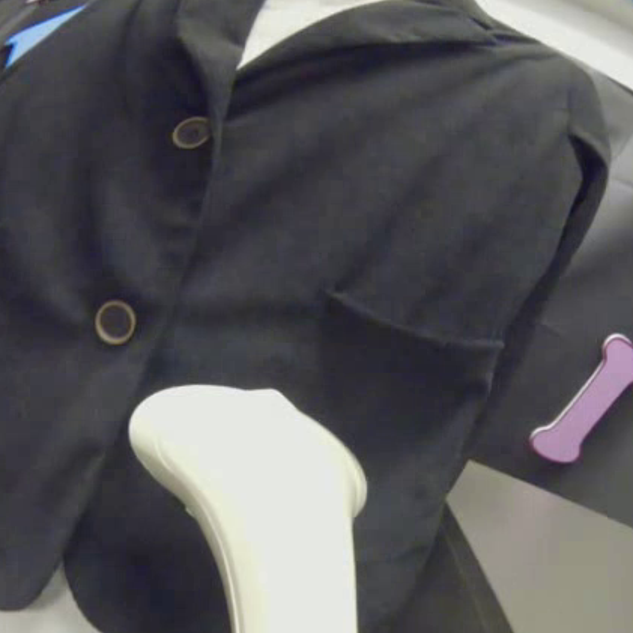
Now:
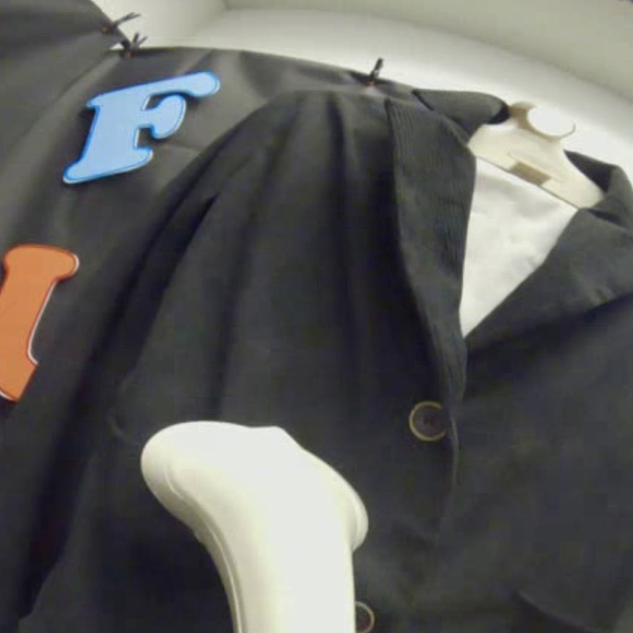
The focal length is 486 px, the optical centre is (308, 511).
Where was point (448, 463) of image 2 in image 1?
[214, 153]
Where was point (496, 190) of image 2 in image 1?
out of view
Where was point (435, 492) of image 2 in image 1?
[202, 179]
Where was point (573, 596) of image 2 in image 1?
[414, 283]
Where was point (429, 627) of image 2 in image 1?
[215, 312]
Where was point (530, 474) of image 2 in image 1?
[320, 157]
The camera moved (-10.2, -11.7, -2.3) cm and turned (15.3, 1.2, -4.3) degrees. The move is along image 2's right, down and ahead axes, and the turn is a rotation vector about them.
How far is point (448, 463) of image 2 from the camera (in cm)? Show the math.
Match in image 1: (214, 153)
Lens distortion: too large to triangulate
Depth ≈ 22.5 cm
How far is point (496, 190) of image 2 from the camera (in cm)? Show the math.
Match in image 1: out of view, so can't triangulate
Depth ≈ 22.0 cm
